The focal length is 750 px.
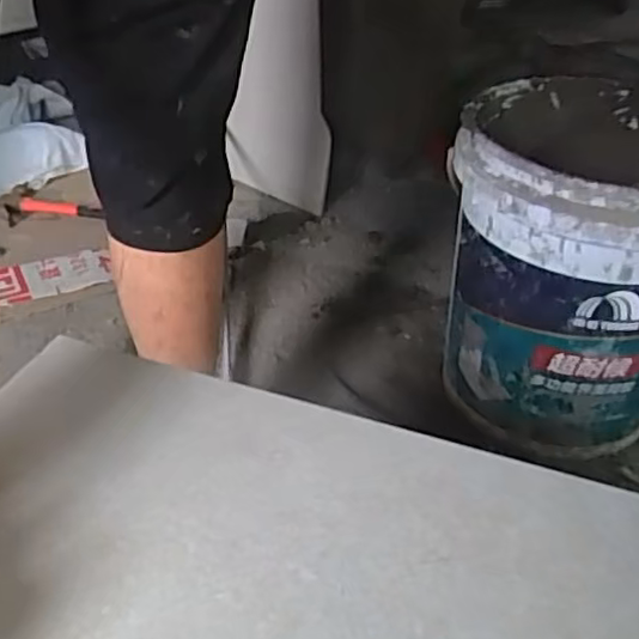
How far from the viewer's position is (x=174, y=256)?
67.0 centimetres

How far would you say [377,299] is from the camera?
1.131m

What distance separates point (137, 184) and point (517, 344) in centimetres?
42.6

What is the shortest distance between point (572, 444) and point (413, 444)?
1.510ft

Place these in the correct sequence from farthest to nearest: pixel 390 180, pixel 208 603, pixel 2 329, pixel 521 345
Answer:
pixel 390 180 → pixel 2 329 → pixel 521 345 → pixel 208 603

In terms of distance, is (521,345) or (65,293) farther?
(65,293)

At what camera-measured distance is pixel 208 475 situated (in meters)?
0.415

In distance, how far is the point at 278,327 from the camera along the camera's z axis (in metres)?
1.079

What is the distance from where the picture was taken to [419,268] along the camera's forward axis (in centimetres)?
120.3

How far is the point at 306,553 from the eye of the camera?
37.8 centimetres

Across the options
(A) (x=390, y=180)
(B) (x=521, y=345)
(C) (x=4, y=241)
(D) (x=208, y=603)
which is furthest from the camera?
(A) (x=390, y=180)

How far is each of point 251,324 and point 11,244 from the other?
0.454 metres

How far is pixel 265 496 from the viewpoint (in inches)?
16.00

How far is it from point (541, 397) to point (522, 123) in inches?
12.71

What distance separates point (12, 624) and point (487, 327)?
0.589 meters

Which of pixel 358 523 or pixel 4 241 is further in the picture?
pixel 4 241

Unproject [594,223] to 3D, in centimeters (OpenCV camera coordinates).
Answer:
(24.8, -8.7, 67.1)

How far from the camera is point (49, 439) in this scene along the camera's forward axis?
16.97 inches

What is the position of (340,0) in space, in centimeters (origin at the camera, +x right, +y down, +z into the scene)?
(3.5, -52.2, 121.7)

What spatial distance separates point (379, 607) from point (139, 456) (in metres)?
0.157

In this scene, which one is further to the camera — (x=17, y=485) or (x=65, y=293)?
(x=65, y=293)

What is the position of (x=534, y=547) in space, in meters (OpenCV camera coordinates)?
(0.109, 0.115, 0.381)

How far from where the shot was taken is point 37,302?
112.1cm
